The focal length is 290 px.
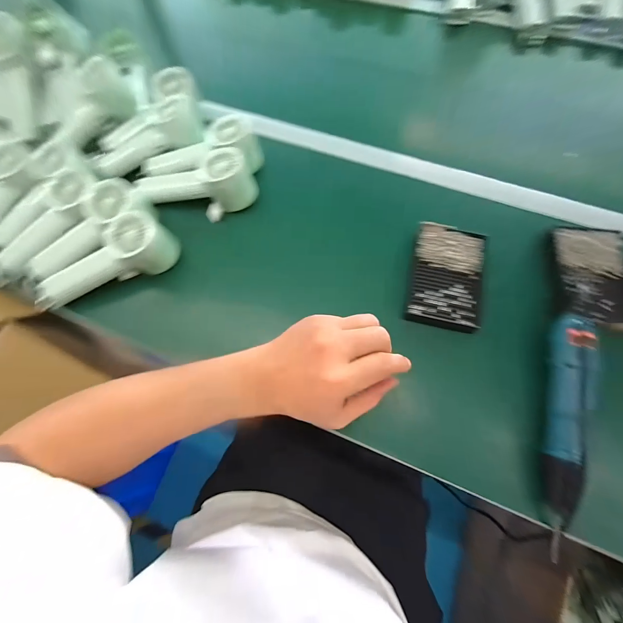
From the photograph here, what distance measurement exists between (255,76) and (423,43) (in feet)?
1.848

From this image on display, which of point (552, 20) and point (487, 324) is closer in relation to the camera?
point (487, 324)

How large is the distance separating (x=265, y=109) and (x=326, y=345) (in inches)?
47.83

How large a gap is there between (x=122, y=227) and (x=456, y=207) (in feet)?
1.573

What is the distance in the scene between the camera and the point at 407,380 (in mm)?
510

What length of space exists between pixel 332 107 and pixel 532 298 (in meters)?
1.047

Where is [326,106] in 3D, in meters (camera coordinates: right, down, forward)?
(0.056, -0.764, 1.089)

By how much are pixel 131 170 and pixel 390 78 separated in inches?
35.86

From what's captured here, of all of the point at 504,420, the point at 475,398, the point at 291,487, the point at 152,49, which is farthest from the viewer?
the point at 152,49

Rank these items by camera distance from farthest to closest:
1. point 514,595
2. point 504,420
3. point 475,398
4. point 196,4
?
point 196,4 → point 514,595 → point 475,398 → point 504,420

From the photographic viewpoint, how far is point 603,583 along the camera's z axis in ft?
2.114

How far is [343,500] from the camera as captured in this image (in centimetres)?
50.6

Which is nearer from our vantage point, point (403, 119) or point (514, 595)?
point (514, 595)

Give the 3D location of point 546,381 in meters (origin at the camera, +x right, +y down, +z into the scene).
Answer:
(0.266, 0.079, 0.331)

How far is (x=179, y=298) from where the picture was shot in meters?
0.502

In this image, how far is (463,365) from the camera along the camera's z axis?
43.7 cm

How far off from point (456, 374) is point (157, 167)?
0.560m

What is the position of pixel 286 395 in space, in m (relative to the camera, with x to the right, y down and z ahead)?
(-0.021, 0.072, 0.249)

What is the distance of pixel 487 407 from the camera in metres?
0.401

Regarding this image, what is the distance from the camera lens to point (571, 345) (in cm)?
31.2

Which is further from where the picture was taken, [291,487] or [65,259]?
[291,487]

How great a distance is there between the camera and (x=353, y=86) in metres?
1.014

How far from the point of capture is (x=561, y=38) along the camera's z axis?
1.959 feet
